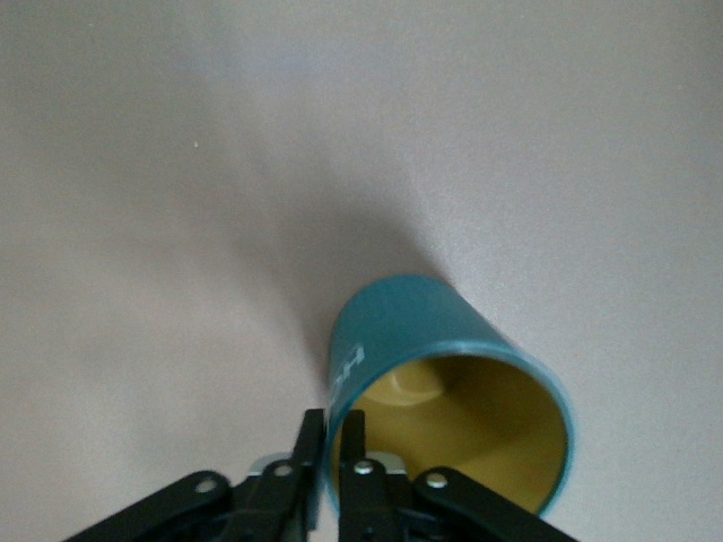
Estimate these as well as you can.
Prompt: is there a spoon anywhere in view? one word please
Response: no

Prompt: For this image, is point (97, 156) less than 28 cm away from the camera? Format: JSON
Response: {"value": true}

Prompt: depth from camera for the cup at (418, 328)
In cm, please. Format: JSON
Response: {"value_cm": 15.0}

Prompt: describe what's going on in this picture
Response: a black gripper reaches in from the bottom edge, with one finger inside the rim of a cup and the other outside it. the cup is blue on the outside and yellow on the inside, with some light lettering on its side. the surface behind it is plain and greyish, with a soft shadow near the cup.

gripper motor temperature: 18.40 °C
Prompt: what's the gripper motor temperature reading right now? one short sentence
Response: the gripper motor temperature is 18.40 °c.

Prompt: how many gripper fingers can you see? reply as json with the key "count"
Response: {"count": 2}

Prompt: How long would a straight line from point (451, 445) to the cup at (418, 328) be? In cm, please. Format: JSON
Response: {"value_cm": 8.0}

